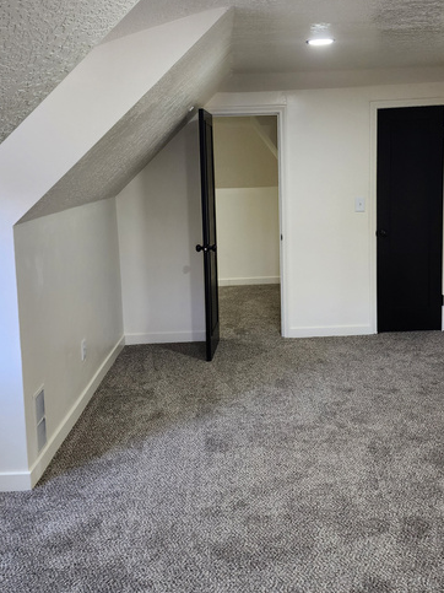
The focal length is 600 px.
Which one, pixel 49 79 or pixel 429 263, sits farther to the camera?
pixel 429 263

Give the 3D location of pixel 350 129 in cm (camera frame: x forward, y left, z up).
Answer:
(482, -105, 137)

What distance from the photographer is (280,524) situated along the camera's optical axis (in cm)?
252

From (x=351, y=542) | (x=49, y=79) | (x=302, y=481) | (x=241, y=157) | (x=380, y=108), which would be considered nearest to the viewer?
(x=49, y=79)

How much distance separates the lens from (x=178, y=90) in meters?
3.22

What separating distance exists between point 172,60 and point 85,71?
0.39m

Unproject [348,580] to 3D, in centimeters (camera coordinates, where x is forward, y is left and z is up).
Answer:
(218, -45, -98)

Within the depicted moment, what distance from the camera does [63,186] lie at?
2.85 metres

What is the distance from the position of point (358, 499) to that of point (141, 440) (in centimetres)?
125

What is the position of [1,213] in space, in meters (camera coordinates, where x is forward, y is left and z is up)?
(2.66, 0.97, 0.37)

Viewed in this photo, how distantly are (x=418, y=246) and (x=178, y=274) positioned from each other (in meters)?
2.05

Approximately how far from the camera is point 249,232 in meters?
7.37

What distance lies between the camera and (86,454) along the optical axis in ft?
10.6

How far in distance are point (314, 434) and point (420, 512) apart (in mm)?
861

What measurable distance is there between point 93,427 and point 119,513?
96cm

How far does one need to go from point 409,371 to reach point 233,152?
12.3ft

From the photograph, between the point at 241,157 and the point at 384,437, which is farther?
the point at 241,157

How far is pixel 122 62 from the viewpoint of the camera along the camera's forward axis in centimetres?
257

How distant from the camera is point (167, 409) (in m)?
3.81

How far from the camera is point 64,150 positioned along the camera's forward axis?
2.60m

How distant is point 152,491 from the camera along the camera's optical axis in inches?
112

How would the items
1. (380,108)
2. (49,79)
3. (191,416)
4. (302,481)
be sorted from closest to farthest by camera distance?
1. (49,79)
2. (302,481)
3. (191,416)
4. (380,108)

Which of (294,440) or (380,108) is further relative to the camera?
(380,108)
